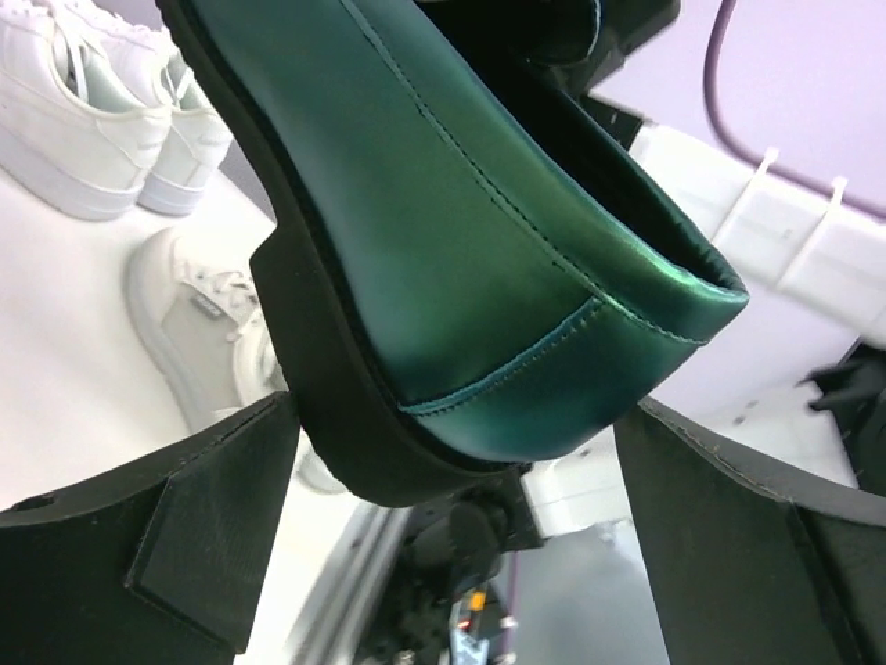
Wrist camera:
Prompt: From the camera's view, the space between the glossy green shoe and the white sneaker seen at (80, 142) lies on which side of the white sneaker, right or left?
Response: Right

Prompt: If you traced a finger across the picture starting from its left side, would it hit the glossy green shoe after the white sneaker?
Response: Yes

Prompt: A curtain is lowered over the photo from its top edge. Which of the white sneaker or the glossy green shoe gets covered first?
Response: The white sneaker

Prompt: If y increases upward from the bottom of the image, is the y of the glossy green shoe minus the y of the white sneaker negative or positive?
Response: Negative

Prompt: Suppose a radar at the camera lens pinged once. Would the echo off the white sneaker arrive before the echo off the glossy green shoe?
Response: No

